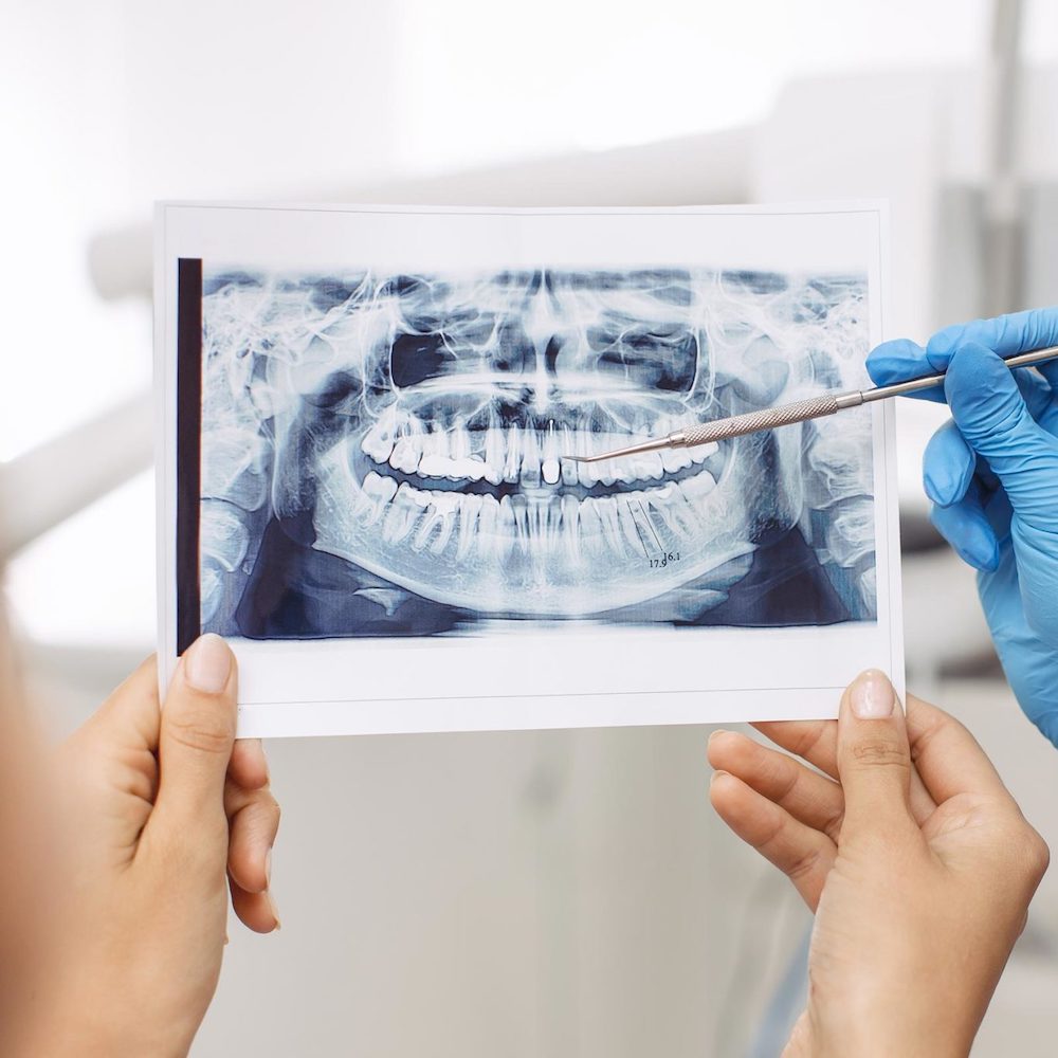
> Please, the length of the dental x-ray printout seen at (468, 484)?
close to 20.8 cm
> Distance of the dental x-ray printout seen at (468, 484) from the lens?
It's 39.5 cm away.
